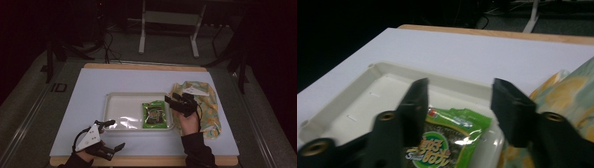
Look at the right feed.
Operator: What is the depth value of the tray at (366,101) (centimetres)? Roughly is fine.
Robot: 33 centimeters
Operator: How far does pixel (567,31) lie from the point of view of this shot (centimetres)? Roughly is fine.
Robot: 131 centimeters
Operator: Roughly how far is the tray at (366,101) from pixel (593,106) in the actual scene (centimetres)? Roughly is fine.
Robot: 35 centimeters
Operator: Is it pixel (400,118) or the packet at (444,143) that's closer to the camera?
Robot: pixel (400,118)
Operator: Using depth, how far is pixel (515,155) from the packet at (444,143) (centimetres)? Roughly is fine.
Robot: 11 centimeters
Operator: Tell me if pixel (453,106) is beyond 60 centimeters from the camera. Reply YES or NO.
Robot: NO
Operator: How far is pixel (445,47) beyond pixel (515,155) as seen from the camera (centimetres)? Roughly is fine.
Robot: 29 centimeters
